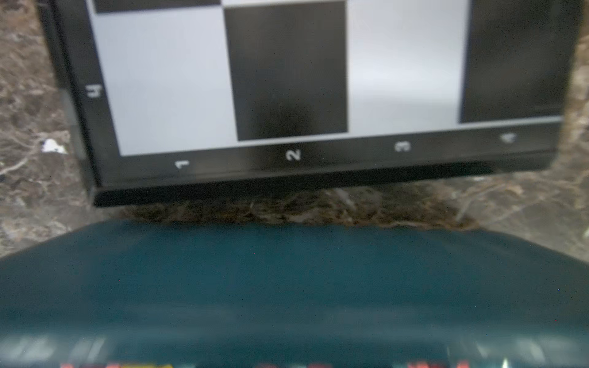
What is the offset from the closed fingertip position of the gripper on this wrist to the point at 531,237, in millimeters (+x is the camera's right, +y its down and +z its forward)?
(117, -24, 4)

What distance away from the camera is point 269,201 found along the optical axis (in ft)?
0.30

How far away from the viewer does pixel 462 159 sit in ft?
0.20

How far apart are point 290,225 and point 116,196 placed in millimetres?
63

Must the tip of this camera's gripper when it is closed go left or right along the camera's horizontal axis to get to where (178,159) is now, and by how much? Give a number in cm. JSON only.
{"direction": "left", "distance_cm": 3.2}

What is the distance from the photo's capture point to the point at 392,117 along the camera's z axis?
5.9cm

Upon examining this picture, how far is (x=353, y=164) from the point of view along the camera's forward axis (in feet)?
0.20

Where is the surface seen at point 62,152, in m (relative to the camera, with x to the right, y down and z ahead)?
(-0.095, -0.010, 0.086)

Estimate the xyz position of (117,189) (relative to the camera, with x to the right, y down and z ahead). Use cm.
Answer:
(-5.0, 0.3, 6.1)

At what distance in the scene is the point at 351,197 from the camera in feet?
0.31

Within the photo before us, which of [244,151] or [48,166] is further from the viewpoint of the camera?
[48,166]

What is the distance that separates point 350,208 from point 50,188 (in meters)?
0.13

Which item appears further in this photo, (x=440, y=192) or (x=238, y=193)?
(x=440, y=192)

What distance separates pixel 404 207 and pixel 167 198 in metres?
0.10

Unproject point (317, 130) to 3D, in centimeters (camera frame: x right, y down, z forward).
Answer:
(0.8, -1.3, 5.9)

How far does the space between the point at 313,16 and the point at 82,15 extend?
0.191 ft

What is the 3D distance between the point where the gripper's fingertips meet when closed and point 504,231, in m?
0.11

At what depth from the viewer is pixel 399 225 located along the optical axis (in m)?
0.10

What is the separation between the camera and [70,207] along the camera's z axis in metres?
0.09

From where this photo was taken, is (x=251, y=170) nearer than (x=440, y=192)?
Yes

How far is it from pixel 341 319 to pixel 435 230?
7.6 cm

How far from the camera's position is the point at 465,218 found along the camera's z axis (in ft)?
0.32

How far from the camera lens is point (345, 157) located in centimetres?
6.0

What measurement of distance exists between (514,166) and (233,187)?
0.09 m
